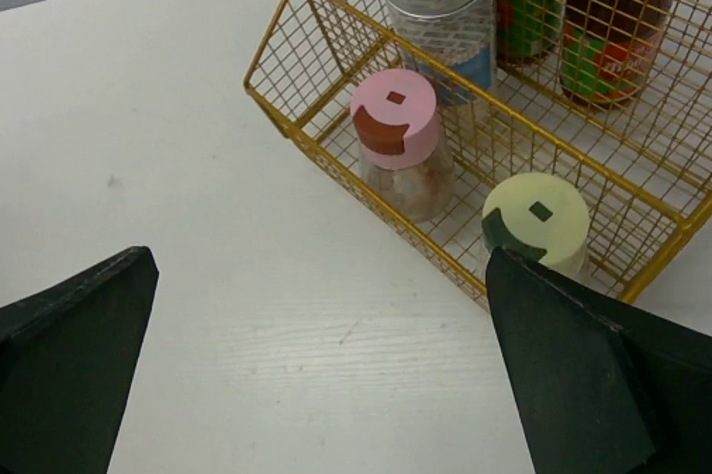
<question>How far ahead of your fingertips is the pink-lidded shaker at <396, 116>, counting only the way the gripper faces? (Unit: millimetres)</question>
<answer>approximately 134 mm</answer>
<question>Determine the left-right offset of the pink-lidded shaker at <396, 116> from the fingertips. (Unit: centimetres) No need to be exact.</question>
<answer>right by 4 cm</answer>
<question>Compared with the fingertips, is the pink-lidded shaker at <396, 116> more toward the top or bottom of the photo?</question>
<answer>top</answer>
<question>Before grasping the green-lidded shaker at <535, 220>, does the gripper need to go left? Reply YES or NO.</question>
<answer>NO</answer>
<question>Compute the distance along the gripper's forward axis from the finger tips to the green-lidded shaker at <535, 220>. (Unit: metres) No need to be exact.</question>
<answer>approximately 0.07 m</answer>
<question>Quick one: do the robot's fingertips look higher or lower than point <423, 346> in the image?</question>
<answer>higher</answer>
